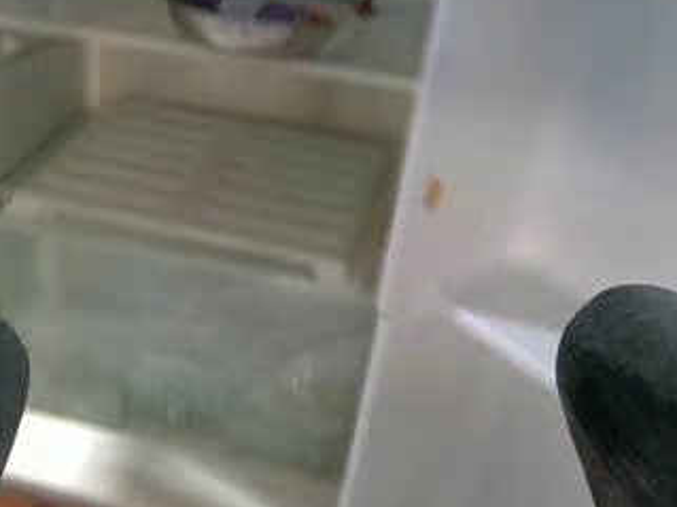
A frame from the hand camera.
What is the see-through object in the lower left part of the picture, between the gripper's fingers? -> a clear drawer
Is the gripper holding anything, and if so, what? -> No, the gripper is open and nothing is held between its fingers.
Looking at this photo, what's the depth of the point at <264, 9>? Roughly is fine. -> I'd say 22in.
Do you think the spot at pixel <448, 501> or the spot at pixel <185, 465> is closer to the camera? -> Going with the spot at pixel <448, 501>.
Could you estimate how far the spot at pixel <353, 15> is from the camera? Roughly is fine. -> Roughly 23in from the viewpoint.
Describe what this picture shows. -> A blurry view into an open refrigerator with a slatted shelf, a clear drawer and a white panel on the right, with two dark gripper fingertips at the edges.
